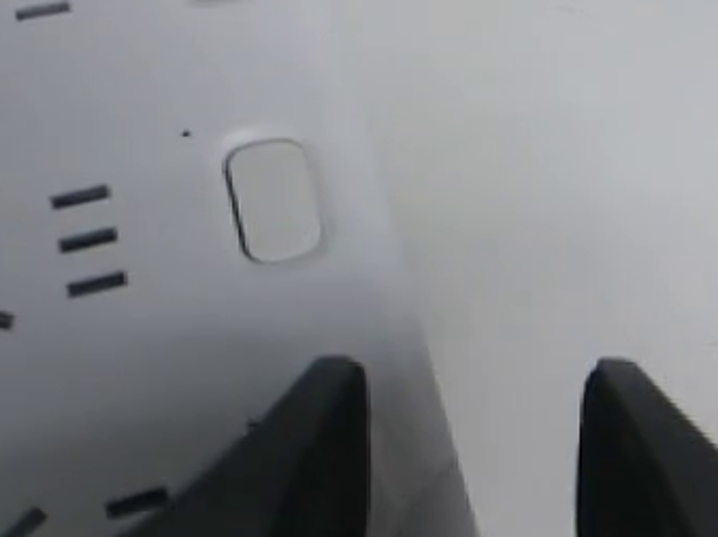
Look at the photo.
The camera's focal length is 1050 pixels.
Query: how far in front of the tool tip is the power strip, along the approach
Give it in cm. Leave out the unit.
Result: 2.7
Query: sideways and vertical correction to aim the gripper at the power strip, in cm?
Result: 4.7 to the left, 2.6 up
